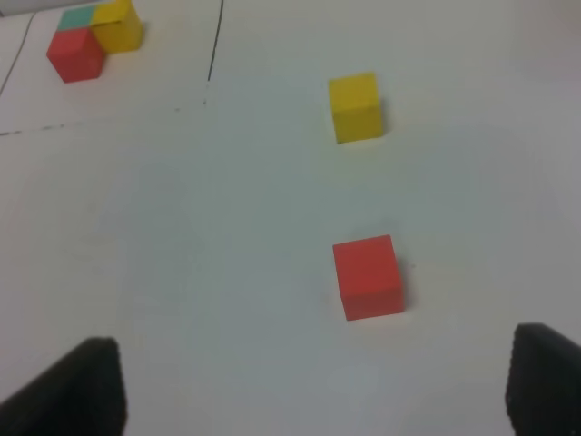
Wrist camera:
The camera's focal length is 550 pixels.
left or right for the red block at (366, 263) right
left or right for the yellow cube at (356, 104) right
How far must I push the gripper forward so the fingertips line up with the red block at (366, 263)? 23.0 centimetres
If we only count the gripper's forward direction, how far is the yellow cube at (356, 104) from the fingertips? 35.6 centimetres
